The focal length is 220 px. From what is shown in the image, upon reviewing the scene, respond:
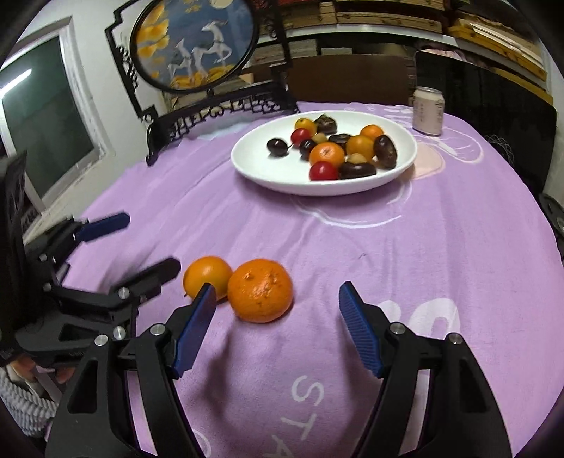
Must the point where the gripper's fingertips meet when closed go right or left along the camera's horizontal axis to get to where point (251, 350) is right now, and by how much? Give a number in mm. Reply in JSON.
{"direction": "left", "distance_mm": 20}

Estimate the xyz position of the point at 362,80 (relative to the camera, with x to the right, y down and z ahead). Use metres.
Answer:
(0.408, -0.736, 0.821)

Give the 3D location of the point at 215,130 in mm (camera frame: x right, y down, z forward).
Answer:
(-167, -260, 507)

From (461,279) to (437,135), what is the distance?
1.080ft

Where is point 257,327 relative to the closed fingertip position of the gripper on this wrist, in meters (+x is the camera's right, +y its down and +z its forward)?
(-0.016, 0.033, 0.013)

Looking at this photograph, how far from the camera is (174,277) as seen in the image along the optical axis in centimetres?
13.7

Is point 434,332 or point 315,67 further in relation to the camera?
point 315,67

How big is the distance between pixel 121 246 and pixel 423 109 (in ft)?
1.78

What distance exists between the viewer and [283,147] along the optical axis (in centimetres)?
29.1

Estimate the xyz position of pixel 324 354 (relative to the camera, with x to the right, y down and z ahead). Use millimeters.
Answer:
(29, 79, 121)

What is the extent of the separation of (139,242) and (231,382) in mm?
210

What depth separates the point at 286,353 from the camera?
0.412 feet

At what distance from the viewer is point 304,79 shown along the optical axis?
0.94m

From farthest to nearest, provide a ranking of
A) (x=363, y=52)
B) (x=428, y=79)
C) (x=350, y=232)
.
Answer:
1. (x=363, y=52)
2. (x=428, y=79)
3. (x=350, y=232)

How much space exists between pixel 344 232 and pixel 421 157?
0.20 meters

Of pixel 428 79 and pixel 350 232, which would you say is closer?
pixel 350 232

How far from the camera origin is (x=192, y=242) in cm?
21.7

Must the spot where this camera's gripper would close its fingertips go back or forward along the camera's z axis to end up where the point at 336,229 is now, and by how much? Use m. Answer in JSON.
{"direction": "forward", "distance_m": 0.065}

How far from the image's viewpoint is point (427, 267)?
143mm

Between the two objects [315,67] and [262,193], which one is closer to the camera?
[262,193]

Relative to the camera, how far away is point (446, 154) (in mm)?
254

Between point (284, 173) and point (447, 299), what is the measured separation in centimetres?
22.7

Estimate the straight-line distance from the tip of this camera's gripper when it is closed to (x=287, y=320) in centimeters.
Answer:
3.0

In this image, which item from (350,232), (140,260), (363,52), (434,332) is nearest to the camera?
(434,332)

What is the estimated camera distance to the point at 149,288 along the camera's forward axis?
0.362 ft

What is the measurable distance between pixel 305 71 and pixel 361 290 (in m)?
1.16

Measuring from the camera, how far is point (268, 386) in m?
0.11
